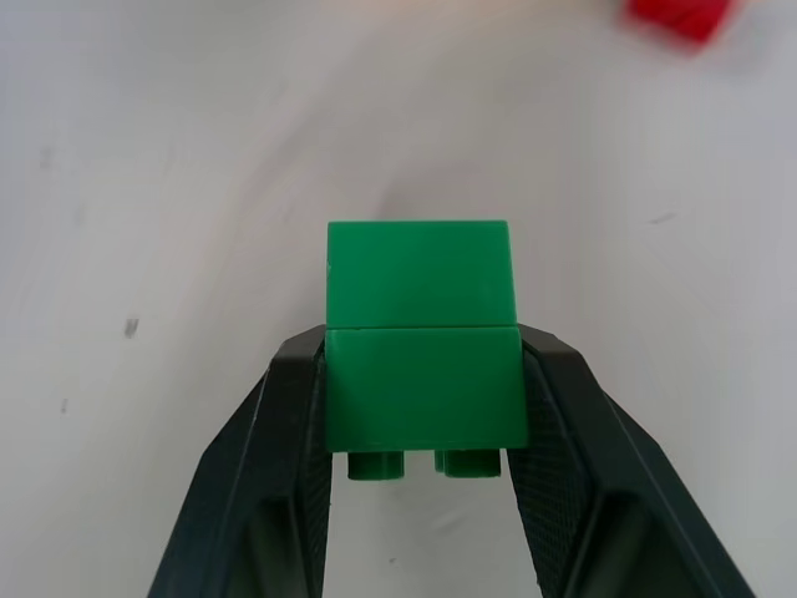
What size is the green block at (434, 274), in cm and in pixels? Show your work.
True span: about 3.1 cm
Opposite edges: (327, 275), (510, 274)
Span in the image = sqrt((510 - 327)^2 + (275 - 274)^2) = 183 px
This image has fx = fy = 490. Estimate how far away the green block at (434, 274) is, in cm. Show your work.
Depth = focal length * true span / span in the image = 490 * 3.1 / 183 = 8.3 cm
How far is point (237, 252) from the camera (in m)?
0.139
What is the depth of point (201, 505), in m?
0.060
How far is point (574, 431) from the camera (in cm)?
6.3
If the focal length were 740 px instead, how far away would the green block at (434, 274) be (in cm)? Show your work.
Depth = focal length * true span / span in the image = 740 * 3.1 / 183 = 12.5 cm
